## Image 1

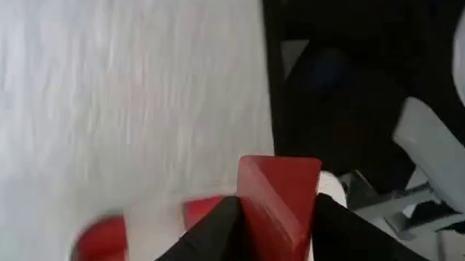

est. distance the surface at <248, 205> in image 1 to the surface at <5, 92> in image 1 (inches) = 8
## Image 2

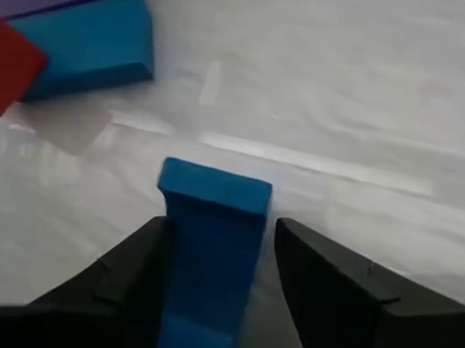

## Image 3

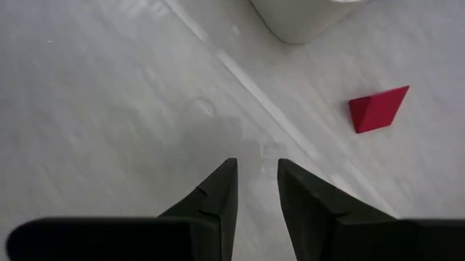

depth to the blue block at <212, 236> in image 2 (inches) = 4
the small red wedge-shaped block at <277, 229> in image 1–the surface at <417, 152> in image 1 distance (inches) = 23
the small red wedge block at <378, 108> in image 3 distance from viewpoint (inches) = 7
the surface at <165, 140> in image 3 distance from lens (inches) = 8
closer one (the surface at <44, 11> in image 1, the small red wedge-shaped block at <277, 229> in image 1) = small red wedge-shaped block at <277, 229> in image 1
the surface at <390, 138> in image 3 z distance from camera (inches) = 8
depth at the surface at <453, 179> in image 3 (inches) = 8
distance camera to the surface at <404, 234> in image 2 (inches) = 4
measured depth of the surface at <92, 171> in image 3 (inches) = 7
